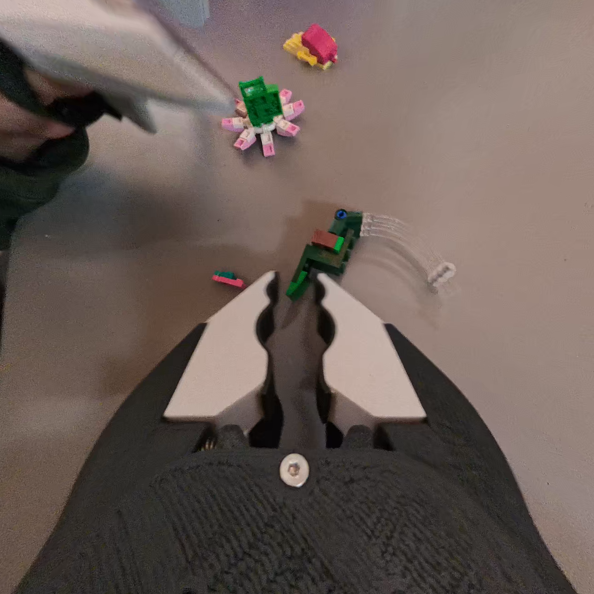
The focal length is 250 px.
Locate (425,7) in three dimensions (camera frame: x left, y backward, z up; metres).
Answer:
(-0.106, -0.206, 0.239)

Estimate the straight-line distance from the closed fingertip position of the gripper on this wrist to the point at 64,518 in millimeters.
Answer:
127

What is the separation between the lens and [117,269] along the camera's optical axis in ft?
0.602

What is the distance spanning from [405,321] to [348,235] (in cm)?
5.9

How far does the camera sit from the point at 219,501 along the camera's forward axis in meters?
0.046

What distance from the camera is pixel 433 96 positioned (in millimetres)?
182

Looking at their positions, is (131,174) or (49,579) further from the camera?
(131,174)

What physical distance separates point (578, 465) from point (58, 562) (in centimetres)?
18.6

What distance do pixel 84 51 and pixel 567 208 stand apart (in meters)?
0.232

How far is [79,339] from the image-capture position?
17.2 centimetres

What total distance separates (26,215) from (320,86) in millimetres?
268

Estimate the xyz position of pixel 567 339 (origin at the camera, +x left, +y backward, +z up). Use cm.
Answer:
(-13.9, -12.8, -2.2)

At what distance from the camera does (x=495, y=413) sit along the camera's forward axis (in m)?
0.124

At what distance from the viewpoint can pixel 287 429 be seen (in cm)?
13.7

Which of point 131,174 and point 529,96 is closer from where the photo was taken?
point 529,96

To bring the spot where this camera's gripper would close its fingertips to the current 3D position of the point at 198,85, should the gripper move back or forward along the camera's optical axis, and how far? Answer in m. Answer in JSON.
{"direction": "back", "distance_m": 0.076}

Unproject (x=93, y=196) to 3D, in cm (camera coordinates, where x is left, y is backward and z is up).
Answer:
(16.9, -20.7, 8.3)

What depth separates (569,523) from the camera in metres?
0.109

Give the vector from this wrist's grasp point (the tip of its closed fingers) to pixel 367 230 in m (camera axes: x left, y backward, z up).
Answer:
(-0.046, -0.008, 0.029)

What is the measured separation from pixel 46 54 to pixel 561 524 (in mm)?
258

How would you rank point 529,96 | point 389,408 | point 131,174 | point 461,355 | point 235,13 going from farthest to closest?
point 235,13
point 131,174
point 529,96
point 461,355
point 389,408

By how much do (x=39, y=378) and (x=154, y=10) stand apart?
29.5cm

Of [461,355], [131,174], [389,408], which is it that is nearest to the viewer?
[389,408]

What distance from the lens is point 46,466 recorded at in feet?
0.494

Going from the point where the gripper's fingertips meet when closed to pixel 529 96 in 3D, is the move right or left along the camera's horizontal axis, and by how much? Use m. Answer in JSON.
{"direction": "right", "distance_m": 0.158}

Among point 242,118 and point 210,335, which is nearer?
point 210,335

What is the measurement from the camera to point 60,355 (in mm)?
171
